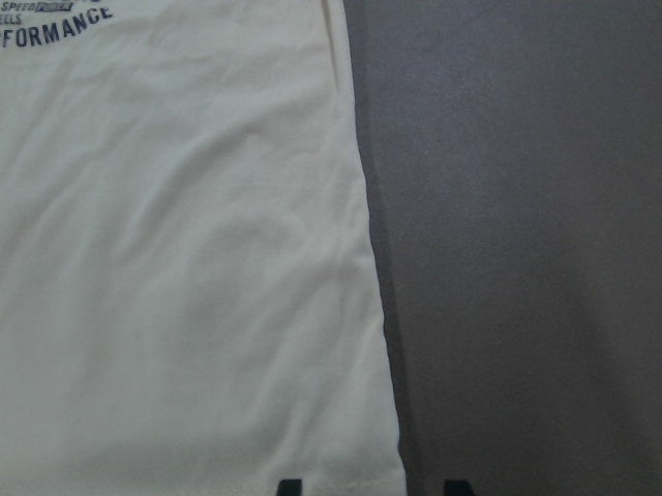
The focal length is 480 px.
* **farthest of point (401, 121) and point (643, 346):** point (401, 121)
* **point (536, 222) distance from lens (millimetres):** 197
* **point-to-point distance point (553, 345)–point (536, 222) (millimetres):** 51
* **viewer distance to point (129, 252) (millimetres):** 197
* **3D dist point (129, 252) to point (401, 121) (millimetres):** 131
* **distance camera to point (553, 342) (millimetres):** 179
